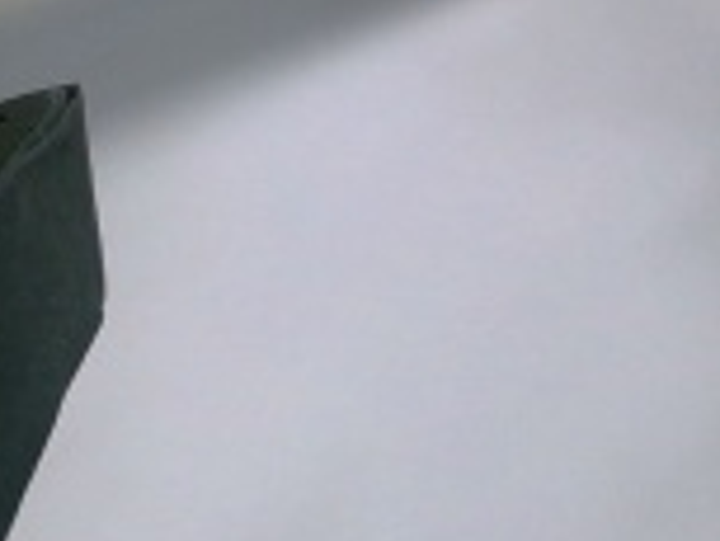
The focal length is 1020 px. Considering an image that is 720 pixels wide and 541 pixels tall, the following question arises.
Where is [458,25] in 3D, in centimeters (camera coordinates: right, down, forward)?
(3.5, -8.8, 35.7)

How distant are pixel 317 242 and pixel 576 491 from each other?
97 millimetres

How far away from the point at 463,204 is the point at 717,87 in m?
0.151

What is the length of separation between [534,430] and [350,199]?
8.3 centimetres

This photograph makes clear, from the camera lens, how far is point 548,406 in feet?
0.951

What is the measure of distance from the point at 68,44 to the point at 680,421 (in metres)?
0.209

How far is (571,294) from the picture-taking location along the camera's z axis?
315 mm

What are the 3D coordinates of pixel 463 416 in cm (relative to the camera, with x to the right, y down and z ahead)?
(2.8, 3.8, 27.6)

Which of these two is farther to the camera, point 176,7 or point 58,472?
point 176,7

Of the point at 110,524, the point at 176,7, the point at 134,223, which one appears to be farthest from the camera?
the point at 176,7

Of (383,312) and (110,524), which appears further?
(383,312)

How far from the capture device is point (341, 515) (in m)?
0.248

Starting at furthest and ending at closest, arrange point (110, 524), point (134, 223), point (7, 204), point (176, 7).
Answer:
point (176, 7), point (134, 223), point (110, 524), point (7, 204)

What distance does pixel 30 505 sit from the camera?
0.219 meters

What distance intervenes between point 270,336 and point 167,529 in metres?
0.056

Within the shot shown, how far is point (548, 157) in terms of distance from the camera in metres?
0.341

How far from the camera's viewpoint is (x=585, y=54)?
0.378m

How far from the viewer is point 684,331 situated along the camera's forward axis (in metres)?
0.327

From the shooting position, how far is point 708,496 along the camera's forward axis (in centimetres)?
29.7

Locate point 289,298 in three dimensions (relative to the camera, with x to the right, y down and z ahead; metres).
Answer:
(-0.019, 0.007, 0.272)

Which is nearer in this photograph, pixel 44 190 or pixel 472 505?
pixel 44 190

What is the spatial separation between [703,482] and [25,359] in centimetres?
25.2

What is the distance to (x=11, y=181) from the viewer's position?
8.5cm
